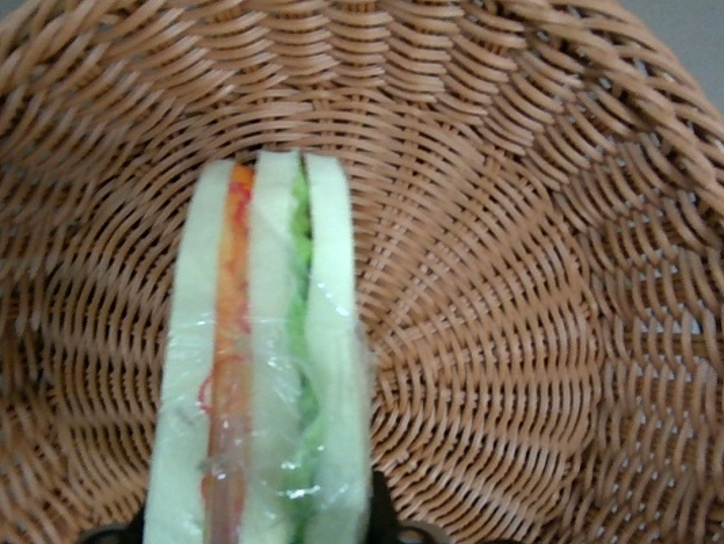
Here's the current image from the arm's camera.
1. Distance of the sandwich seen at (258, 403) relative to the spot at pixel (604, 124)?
5.2 inches
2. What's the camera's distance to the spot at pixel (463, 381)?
7.9 inches
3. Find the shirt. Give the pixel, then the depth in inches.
can't see any shirt
